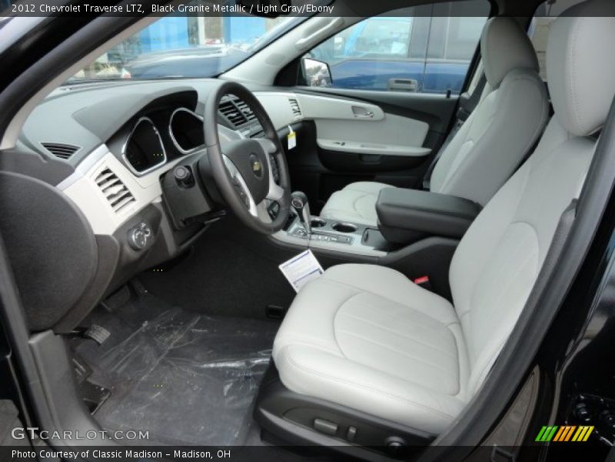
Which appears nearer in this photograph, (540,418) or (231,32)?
(540,418)

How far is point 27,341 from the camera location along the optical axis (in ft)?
3.43

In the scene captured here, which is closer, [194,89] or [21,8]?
[21,8]

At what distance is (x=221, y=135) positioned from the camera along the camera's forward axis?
1589mm

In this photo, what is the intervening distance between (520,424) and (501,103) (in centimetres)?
127

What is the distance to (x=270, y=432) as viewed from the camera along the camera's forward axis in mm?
1146

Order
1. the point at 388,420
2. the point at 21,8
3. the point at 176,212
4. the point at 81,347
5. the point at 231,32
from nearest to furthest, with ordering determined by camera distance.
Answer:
the point at 21,8
the point at 388,420
the point at 176,212
the point at 81,347
the point at 231,32

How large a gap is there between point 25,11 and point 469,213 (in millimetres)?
1345

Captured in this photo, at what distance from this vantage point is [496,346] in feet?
3.02

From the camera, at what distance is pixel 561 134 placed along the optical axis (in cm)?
118

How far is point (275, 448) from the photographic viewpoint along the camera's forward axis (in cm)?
121

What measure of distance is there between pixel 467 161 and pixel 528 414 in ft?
3.91

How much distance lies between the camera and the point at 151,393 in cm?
152

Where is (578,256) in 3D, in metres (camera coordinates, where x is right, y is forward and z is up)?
(0.42, 0.75, -0.04)

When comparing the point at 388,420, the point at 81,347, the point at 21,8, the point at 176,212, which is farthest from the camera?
the point at 81,347

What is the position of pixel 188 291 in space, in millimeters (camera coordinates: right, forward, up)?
(-442, 1831, -225)

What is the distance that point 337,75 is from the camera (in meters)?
2.93

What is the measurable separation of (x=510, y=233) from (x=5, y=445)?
1.31 metres

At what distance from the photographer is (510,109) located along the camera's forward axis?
173 cm

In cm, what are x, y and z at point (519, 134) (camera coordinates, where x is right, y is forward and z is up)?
(74, 171, 34)

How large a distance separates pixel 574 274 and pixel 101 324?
1472 mm

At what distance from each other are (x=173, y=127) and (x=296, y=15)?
1.36m

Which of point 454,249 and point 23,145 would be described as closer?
point 23,145
